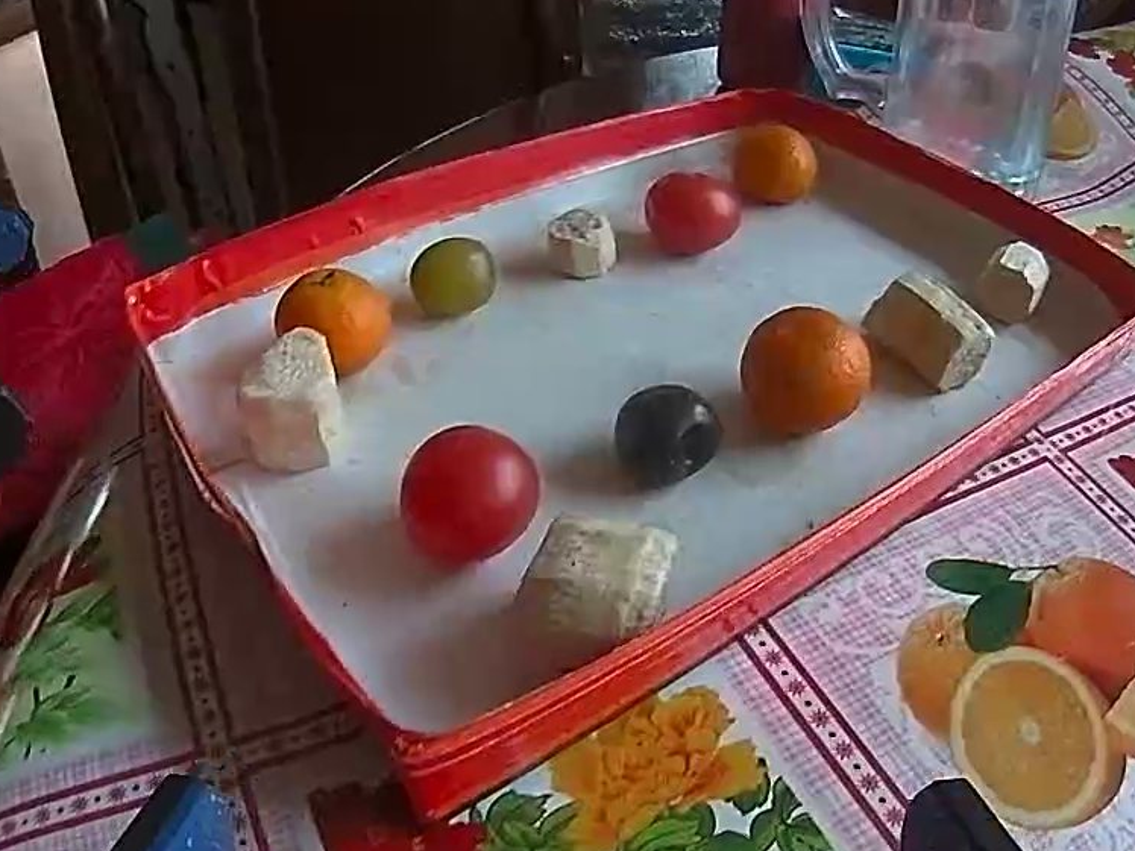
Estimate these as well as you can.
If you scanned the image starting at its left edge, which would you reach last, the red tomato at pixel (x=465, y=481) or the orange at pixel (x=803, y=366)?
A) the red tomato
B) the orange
B)
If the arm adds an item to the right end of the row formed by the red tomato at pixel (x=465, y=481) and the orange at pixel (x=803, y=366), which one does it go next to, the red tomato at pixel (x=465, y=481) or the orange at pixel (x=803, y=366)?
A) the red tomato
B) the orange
B)
